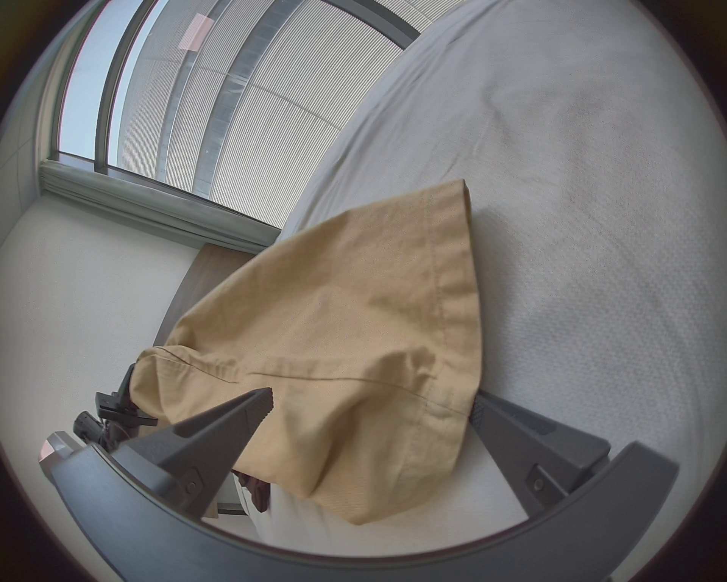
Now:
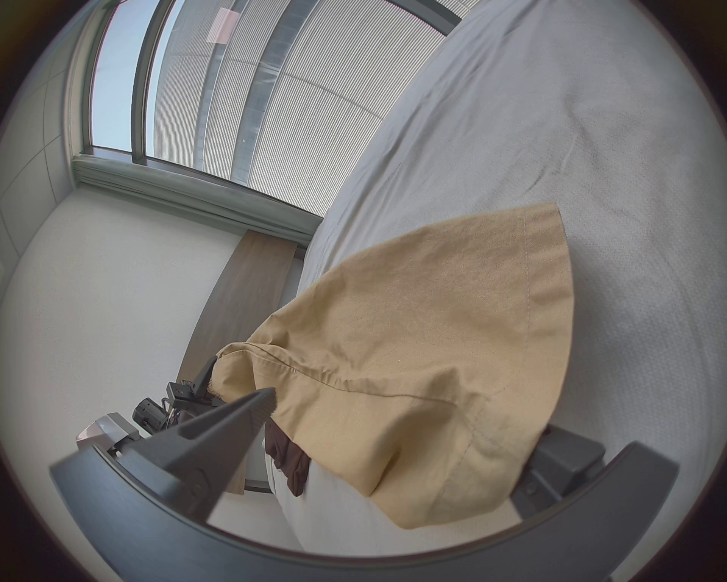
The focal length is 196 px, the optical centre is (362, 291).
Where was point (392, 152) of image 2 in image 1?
[340, 162]
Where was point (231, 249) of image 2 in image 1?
[189, 263]
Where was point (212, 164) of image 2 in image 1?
[174, 175]
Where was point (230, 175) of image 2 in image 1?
[192, 187]
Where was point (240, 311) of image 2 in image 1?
hidden
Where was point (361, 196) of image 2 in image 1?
[311, 205]
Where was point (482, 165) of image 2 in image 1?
[405, 164]
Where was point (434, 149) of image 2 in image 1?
[371, 155]
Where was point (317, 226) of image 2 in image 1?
[276, 237]
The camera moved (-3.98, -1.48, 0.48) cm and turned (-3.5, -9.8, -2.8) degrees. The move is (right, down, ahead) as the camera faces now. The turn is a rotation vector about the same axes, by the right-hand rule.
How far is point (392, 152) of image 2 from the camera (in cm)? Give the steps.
In image 1: (340, 162)
Lens distortion: too large to triangulate
Depth ≈ 42.6 cm
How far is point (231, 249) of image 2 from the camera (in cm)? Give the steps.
In image 1: (189, 263)
Lens distortion: too large to triangulate
Depth ≈ 121.1 cm
